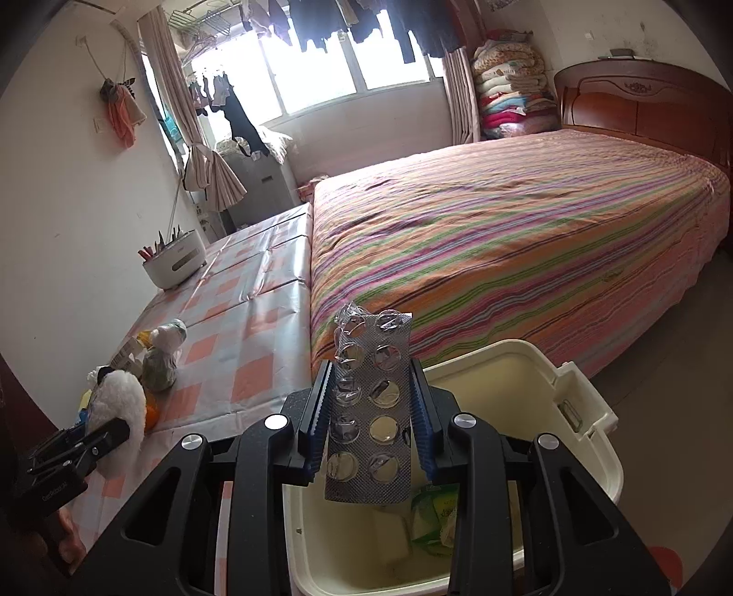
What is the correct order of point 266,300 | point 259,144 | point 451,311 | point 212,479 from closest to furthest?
point 212,479, point 451,311, point 266,300, point 259,144

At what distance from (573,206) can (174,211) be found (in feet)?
5.74

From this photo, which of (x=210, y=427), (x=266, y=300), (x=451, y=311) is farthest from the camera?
(x=266, y=300)

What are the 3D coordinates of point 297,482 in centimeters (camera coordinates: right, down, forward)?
(-1.9, 4.9, 6.3)

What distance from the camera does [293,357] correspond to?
0.30m

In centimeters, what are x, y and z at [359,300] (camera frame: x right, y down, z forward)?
(-1.1, -0.1, 34.8)

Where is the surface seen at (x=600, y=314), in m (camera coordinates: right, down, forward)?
(0.427, 0.026, 0.387)

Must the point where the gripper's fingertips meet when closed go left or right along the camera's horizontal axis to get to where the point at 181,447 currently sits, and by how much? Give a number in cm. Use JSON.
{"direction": "left", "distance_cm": 5.5}

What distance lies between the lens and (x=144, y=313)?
24.90 inches

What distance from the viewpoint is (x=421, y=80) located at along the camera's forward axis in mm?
2175

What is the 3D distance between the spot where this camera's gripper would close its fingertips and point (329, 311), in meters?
0.25

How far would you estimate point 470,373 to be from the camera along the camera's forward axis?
222mm

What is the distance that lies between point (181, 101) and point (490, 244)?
200.7 centimetres

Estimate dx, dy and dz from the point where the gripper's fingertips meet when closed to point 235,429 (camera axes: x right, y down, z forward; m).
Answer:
(-0.129, 0.087, 0.099)

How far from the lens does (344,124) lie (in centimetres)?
230.4

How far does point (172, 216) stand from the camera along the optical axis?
4.069 feet

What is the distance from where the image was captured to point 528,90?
5.191 feet

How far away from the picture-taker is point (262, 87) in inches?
77.28

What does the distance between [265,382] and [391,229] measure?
0.34 m

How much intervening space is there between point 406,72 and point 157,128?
7.635 feet

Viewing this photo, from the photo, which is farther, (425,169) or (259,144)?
(259,144)

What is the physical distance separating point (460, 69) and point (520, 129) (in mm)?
894

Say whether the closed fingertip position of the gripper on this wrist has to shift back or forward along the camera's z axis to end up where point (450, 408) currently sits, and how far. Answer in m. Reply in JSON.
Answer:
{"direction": "back", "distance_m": 0.044}

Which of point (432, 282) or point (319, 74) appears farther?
point (319, 74)

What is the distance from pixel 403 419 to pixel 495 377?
16.0 cm

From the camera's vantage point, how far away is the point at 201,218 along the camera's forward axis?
157.3cm

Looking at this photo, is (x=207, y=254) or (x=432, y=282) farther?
(x=207, y=254)
